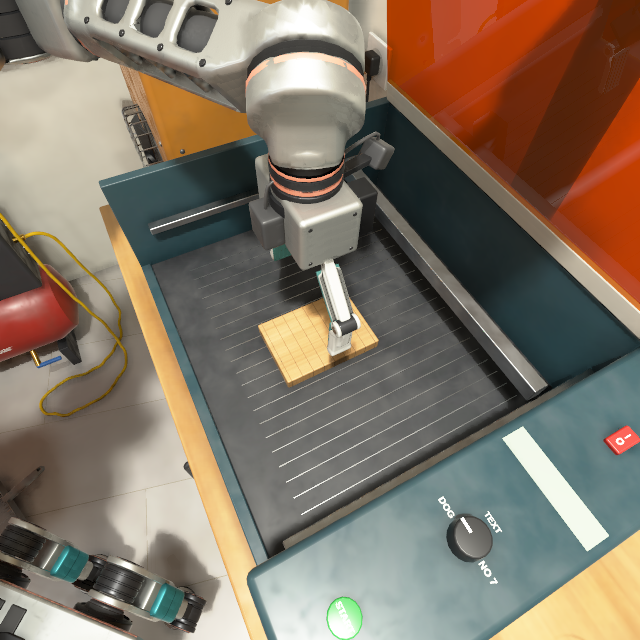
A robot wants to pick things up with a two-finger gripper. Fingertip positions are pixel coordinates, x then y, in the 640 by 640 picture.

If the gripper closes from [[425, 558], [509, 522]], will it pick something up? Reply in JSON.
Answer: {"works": true}

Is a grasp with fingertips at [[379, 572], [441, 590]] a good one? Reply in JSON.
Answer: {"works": false, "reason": "misses"}

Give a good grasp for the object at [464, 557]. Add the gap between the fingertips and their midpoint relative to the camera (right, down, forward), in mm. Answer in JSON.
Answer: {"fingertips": [[450, 505], [483, 576]], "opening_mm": 52, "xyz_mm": [114, 170, 338]}

